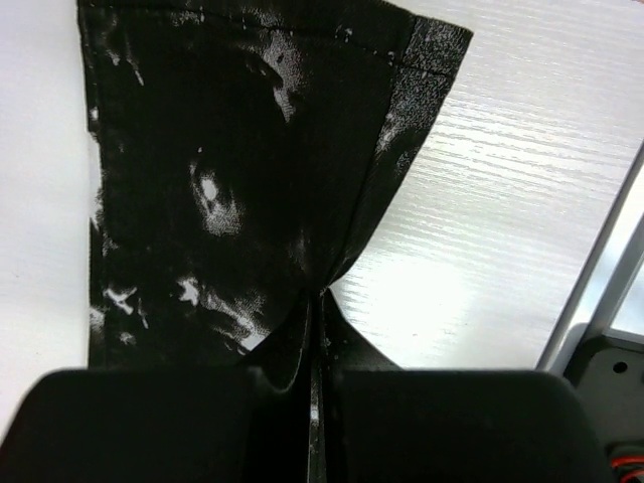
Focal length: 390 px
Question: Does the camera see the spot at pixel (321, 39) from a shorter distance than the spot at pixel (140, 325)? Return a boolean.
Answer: True

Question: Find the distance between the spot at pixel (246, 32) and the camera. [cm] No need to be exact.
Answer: 15

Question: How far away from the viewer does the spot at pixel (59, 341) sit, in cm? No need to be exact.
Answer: 21

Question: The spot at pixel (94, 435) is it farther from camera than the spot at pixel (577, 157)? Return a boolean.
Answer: False

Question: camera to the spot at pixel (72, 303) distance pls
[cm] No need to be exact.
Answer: 20

